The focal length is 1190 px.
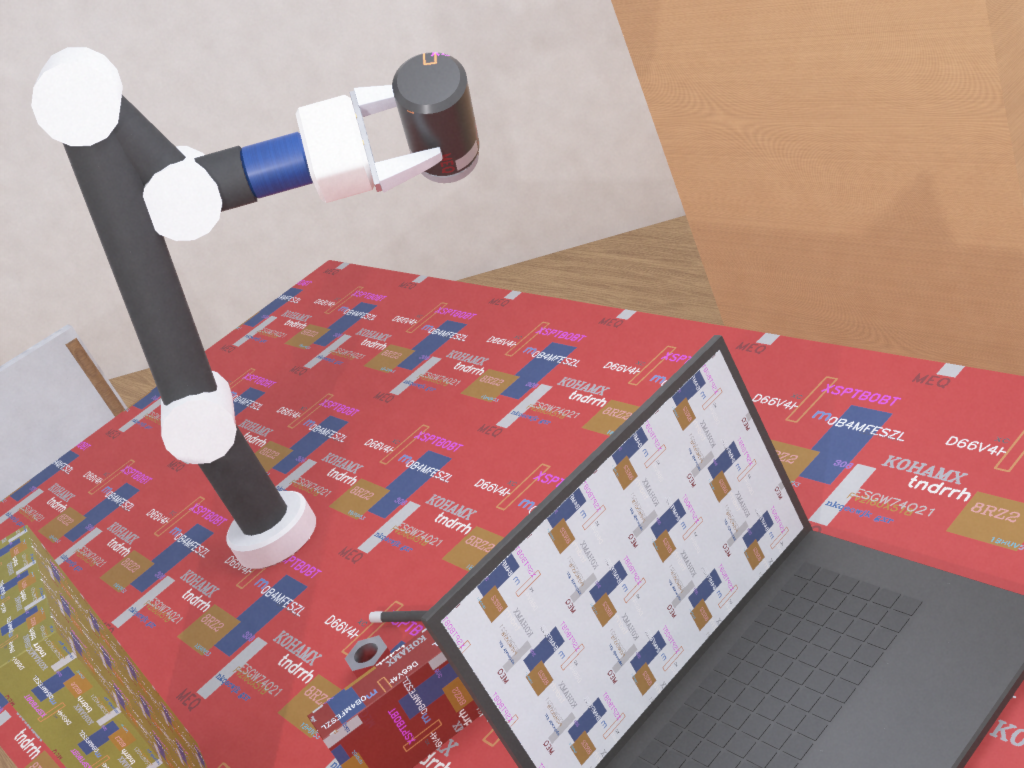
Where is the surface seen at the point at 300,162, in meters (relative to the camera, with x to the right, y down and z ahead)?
(-0.211, -0.221, 1.191)

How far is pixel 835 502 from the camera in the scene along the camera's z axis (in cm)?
107.5

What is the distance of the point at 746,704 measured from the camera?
0.91 meters

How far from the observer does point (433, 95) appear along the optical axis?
1.15 metres

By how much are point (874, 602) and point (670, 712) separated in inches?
7.23

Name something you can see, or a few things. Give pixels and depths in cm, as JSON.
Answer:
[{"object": "nut", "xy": [367, 655], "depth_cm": 113.9}, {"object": "box", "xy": [396, 709], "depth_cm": 98.1}]

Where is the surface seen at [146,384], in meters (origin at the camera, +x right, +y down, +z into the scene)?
(-1.352, 0.002, 4.415)

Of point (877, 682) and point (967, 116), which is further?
point (967, 116)

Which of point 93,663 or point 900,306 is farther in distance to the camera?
point 900,306

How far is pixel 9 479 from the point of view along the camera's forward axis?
259.8cm

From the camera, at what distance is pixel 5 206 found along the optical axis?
421.1 cm

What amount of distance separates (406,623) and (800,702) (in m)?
0.42

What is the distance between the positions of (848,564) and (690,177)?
1.55m

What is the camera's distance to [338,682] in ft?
3.72

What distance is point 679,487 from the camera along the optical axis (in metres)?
0.94

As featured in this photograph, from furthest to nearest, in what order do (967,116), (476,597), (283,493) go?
(967,116) > (283,493) > (476,597)

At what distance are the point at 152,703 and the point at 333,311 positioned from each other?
35.80 inches

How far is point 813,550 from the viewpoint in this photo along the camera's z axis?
101.9 cm
